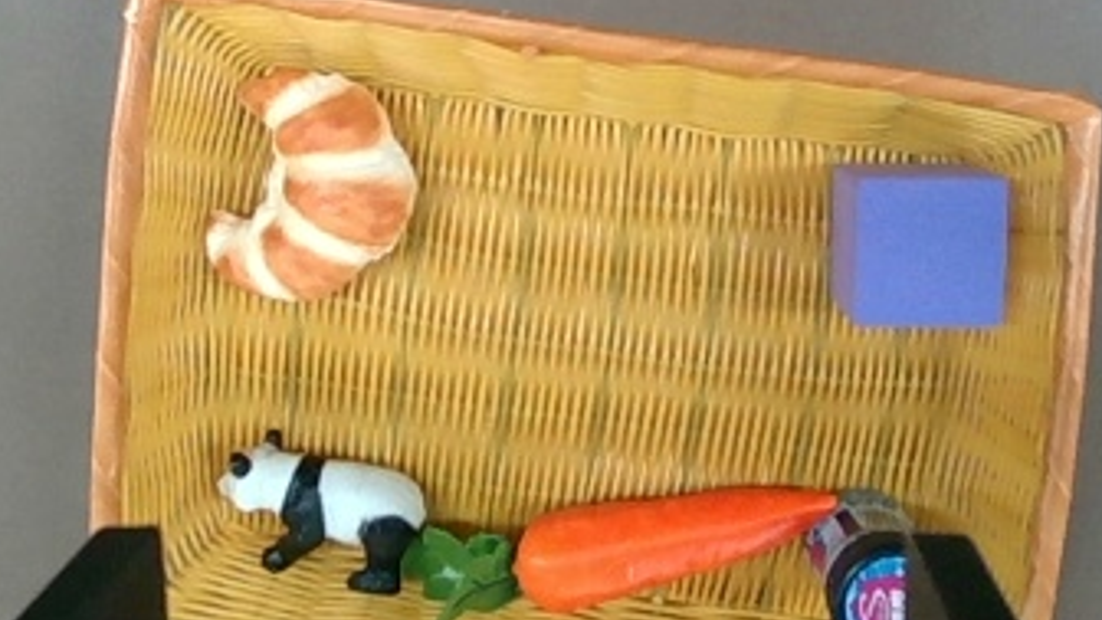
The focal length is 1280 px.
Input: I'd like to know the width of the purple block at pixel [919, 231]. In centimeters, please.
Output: 7.1 cm
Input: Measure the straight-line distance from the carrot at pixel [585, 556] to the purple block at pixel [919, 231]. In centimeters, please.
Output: 20.0 cm
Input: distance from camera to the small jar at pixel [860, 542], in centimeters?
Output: 50.8 cm
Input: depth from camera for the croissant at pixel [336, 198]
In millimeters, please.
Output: 518 mm
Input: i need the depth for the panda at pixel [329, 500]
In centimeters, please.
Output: 54.5 cm
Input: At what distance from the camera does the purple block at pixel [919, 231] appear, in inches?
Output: 19.9 in
